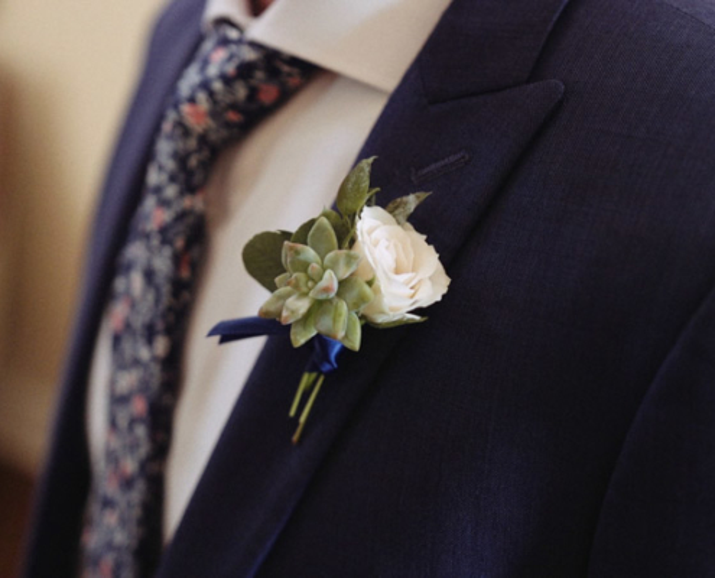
Prompt: Give me the range from the camera to the flower stem at (308, 409). (in millimetres) Return JSON.
Response: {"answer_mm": 426}

Prompt: From where this photo was taken, how far away is the white rose at (396, 268), in millimetres? Return JSON.
Response: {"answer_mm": 378}

Prompt: Please tell me the depth of the green succulent at (319, 289) as seen from the camera. (in millimetres) Return JSON.
Response: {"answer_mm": 364}

